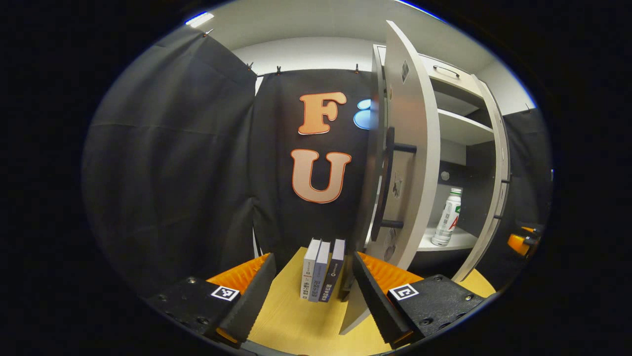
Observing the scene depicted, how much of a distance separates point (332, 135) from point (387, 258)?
754mm

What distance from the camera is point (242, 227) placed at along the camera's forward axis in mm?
792

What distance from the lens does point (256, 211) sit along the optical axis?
0.895m

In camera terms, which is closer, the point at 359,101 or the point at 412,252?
the point at 412,252

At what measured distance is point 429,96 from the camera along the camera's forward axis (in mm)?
117

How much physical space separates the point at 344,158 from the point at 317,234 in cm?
50.7

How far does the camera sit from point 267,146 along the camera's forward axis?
892mm

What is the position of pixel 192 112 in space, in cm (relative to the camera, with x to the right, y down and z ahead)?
(-50.2, -31.0, 44.3)

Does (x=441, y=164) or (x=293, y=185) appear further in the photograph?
(x=293, y=185)

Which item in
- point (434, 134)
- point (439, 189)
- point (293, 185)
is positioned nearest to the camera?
point (434, 134)

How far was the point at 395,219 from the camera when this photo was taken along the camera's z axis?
19.9 cm

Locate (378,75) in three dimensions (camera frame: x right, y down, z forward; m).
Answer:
(0.189, -0.350, 0.344)

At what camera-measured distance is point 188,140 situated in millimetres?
453

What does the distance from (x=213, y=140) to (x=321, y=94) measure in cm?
68.6

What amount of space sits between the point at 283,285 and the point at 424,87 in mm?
751

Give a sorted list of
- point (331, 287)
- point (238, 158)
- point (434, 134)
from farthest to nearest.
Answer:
point (238, 158) → point (331, 287) → point (434, 134)

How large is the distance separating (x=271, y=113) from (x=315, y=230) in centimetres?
85.7

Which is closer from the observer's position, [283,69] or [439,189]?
[439,189]

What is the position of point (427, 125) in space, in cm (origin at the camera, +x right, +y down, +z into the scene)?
(11.4, -6.2, 12.2)

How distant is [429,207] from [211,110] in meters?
0.820

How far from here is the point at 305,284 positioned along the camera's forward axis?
0.397 metres

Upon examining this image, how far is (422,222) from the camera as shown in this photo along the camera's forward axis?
0.128 m

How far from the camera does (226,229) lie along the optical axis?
0.685 m
